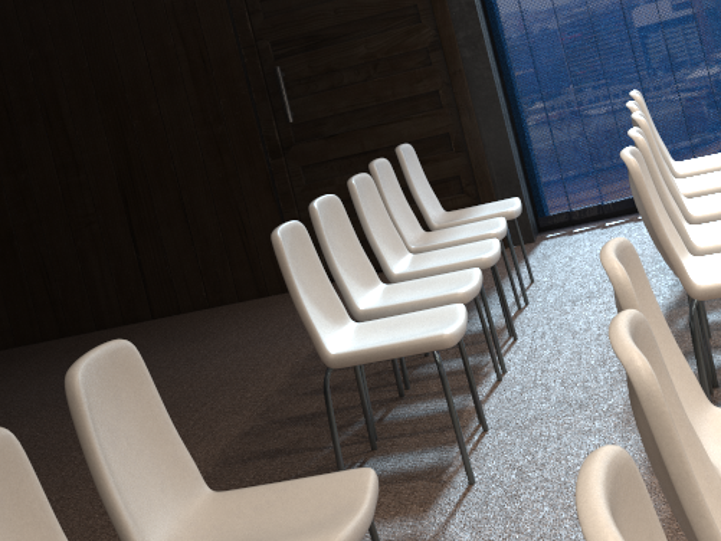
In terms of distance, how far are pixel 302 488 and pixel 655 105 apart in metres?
5.59

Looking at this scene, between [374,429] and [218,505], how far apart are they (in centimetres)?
187

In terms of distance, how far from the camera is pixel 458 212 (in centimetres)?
681

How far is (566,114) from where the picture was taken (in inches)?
319

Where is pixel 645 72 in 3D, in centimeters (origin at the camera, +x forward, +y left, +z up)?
(792, -179, 124)

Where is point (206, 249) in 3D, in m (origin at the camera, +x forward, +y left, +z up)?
(8.54, 1.04, 0.14)

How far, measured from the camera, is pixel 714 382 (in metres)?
4.49

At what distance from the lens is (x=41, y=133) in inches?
339

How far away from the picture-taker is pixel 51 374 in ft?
25.2

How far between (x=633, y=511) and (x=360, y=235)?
22.6ft

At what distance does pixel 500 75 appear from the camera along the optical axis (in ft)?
27.0

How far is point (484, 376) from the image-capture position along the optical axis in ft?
17.5

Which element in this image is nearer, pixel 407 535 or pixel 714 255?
pixel 407 535

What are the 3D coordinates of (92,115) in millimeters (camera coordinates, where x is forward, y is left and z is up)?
(8514, 1834, 1053)

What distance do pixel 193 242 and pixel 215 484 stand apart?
3.96 m

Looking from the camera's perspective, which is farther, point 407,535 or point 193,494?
point 407,535

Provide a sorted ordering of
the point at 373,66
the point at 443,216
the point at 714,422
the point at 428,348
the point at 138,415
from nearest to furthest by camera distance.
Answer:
1. the point at 714,422
2. the point at 138,415
3. the point at 428,348
4. the point at 443,216
5. the point at 373,66

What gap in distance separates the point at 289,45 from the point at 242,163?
85 centimetres

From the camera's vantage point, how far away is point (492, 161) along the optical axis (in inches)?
316

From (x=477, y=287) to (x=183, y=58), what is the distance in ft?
13.4

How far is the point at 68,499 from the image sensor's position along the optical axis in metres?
5.03

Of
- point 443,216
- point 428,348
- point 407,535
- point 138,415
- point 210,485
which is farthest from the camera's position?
point 443,216

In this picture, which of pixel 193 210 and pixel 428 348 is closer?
pixel 428 348
